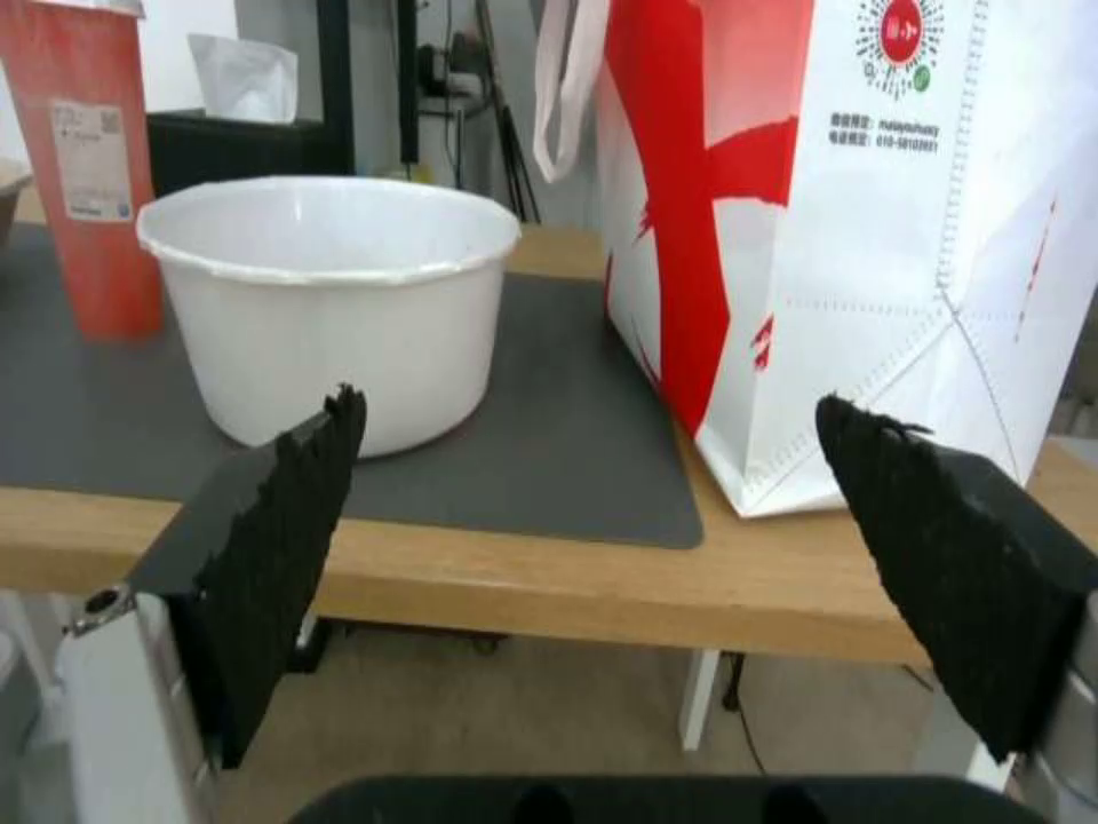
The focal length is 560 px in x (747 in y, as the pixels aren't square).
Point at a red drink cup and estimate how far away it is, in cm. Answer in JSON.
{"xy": [90, 184], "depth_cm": 38.2}
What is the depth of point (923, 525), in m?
0.095
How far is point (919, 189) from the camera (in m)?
0.266
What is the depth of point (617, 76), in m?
0.346
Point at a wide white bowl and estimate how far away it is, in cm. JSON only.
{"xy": [331, 303], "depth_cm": 27.3}
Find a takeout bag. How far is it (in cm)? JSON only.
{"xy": [869, 230], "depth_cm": 26.9}
